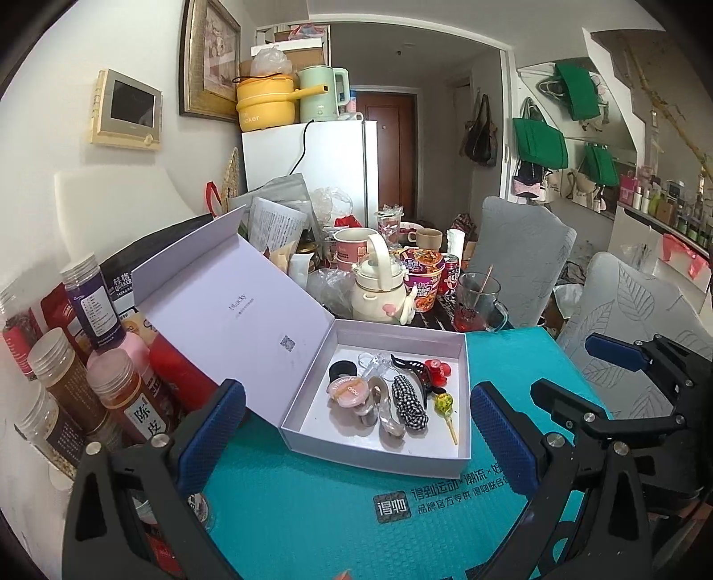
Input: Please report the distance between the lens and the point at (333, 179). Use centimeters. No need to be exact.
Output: Around 94 centimeters.
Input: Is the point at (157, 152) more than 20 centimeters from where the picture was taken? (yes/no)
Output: Yes.
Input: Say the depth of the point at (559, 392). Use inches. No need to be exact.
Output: Around 4 inches.
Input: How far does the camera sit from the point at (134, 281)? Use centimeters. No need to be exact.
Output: Around 22 centimeters.
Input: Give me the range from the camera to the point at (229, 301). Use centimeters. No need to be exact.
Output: Around 33 centimeters.
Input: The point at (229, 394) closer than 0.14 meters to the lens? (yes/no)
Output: Yes.
